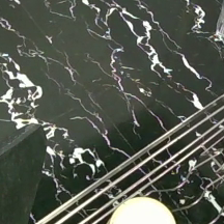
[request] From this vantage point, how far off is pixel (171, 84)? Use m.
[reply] Approximately 0.608 metres
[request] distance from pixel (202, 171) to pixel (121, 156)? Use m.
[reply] Approximately 0.111 metres
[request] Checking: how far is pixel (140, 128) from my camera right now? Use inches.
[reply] Approximately 22.3 inches
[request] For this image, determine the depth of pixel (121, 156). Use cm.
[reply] Approximately 54.2 centimetres
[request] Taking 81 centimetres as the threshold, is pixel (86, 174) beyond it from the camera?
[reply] No
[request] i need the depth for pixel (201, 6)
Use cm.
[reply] Approximately 70.3 centimetres
